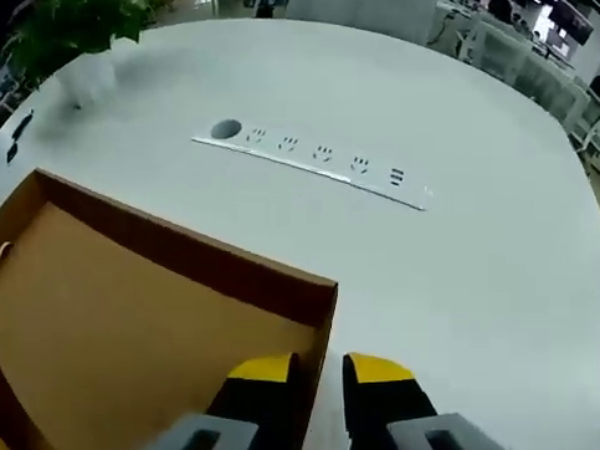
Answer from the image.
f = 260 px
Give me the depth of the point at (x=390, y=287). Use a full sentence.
Seen from the camera, the point at (x=390, y=287) lies at a depth of 8.1 inches.
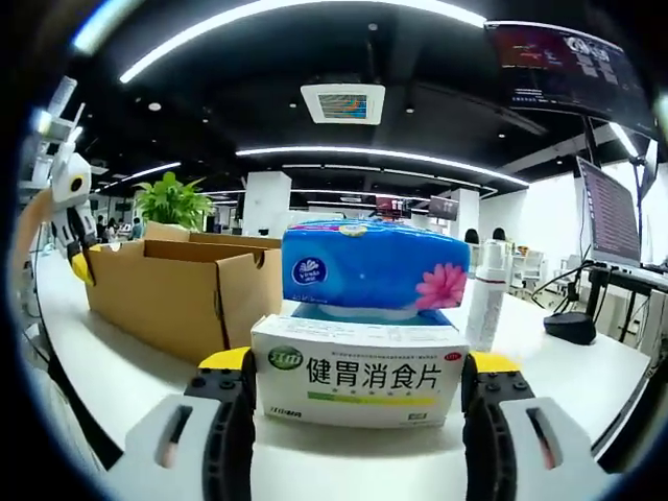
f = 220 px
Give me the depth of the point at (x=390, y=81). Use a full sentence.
Seen from the camera, the point at (x=390, y=81) lies at a depth of 76.3 inches.
